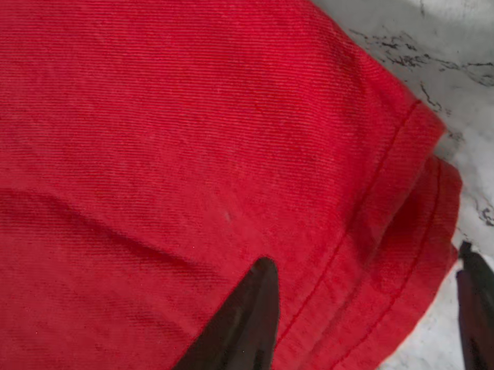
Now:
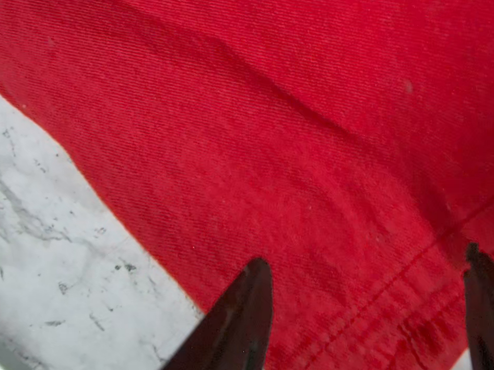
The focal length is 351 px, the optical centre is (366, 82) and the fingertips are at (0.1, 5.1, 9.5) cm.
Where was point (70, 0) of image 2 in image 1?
out of view
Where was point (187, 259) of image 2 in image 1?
out of view
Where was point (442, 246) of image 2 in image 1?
[284, 343]
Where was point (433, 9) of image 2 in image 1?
[232, 150]
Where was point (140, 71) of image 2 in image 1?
out of view
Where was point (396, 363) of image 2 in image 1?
out of view
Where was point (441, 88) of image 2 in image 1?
[251, 213]
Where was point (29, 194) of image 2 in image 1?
out of view
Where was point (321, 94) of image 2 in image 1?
[157, 231]
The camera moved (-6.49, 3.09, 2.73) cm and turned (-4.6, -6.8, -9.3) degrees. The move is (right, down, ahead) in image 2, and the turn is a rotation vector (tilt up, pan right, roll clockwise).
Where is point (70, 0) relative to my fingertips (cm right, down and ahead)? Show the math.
Match in image 1: out of view, so can't triangulate
Depth by eye: about 15.6 cm
Right of the camera: about -13.2 cm
Down from the camera: about -3.4 cm
Offset = (right, down, depth) - fingertips = (-13.2, -3.4, 15.6) - (0.1, 5.1, 9.5) = (-13.3, -8.5, 6.1) cm
If I closed now, would that point be between the fingertips? no
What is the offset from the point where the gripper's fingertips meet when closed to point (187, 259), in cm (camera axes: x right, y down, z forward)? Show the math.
Match in image 1: out of view, so can't triangulate
Depth by eye: about 15.6 cm
Right of the camera: about -8.0 cm
Down from the camera: about 7.4 cm
Offset = (right, down, depth) - fingertips = (-8.0, 7.4, 15.6) - (0.1, 5.1, 9.5) = (-8.1, 2.3, 6.1) cm
If I closed now, would that point be between the fingertips? no
